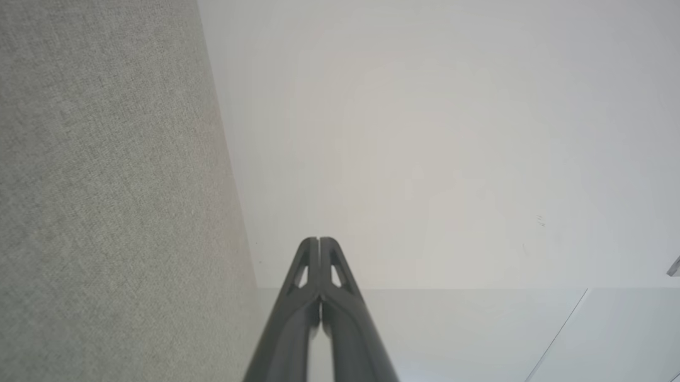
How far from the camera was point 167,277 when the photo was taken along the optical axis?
0.731ft

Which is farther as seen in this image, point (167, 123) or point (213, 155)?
point (213, 155)

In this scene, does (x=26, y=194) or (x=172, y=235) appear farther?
(x=172, y=235)

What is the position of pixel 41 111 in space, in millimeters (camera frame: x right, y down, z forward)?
(-134, -36, 127)

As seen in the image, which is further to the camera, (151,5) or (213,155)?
(213,155)

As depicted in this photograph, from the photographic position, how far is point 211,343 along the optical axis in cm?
30.1

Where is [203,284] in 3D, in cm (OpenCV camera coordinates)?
(-12.9, 8.8, 28.2)

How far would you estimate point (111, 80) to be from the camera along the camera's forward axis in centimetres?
17.2

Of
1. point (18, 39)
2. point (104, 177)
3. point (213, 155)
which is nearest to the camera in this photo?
point (18, 39)

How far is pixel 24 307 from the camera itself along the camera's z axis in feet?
0.390

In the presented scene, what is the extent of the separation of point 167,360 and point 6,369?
12.4 centimetres

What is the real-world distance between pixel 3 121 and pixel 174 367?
205mm

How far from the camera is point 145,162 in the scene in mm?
202

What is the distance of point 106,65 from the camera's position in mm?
168

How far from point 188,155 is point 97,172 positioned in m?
0.107

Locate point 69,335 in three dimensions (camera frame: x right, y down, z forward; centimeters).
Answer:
(-13.4, 7.2, 14.0)

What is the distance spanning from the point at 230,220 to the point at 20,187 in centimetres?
25.3

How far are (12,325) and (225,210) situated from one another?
0.239 meters

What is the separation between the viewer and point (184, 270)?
9.72 inches

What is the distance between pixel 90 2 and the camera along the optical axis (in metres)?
0.155

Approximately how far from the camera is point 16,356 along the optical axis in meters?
0.115

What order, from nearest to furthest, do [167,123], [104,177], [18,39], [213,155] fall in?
[18,39], [104,177], [167,123], [213,155]

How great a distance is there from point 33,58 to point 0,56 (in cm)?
1.5
